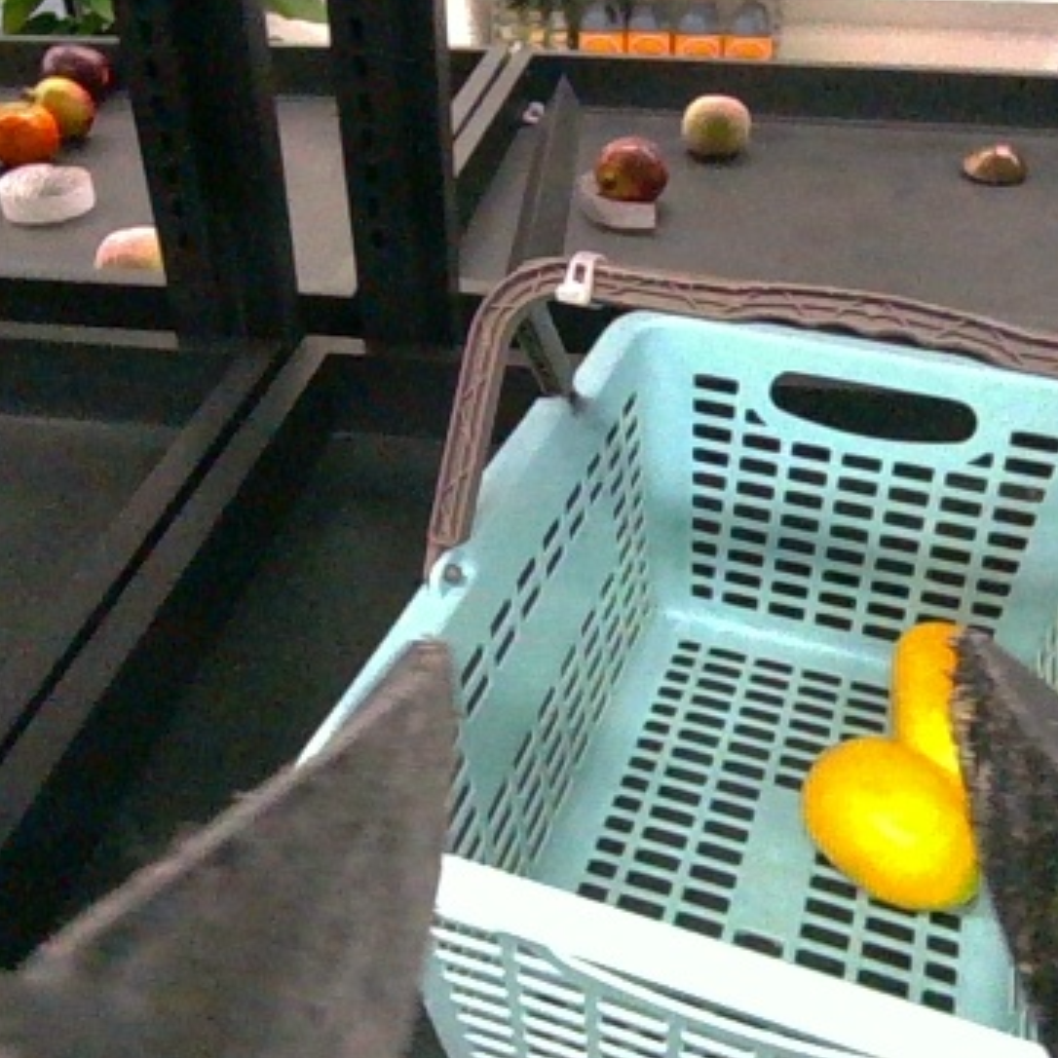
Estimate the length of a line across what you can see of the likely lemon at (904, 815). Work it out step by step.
Real span ≈ 6.3 cm
Edges: (854, 882), (938, 770)
Span in the image = sqrt((938 - 854)^2 + (882 - 770)^2) = 140 px
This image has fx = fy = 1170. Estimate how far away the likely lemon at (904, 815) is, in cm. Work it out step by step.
Distance = focal length * real span / span in the image = 1170 * 6.3 / 140 = 52.6 cm
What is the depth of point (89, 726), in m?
0.57
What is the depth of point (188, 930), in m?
0.06
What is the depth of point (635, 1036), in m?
0.35
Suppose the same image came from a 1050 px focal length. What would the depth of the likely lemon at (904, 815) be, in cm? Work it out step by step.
Distance = focal length * real span / span in the image = 1050 * 6.3 / 140 = 47.2 cm
